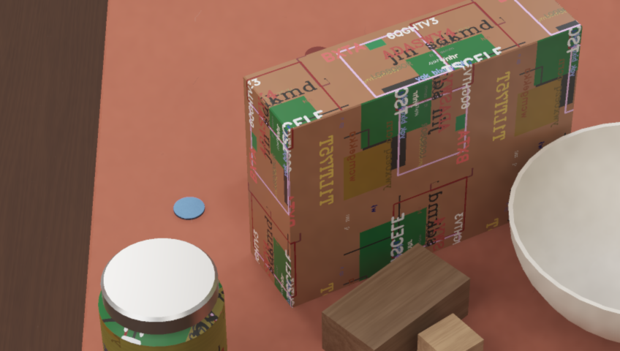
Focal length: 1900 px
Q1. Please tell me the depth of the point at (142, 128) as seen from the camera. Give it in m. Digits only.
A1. 1.4

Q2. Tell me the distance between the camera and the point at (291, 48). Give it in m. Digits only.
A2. 1.5

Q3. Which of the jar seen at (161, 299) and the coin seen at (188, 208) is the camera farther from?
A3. coin

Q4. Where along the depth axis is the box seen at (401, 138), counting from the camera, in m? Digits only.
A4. 1.2

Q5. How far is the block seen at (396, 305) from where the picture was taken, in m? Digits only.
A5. 1.2

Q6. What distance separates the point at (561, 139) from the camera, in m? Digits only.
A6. 1.3

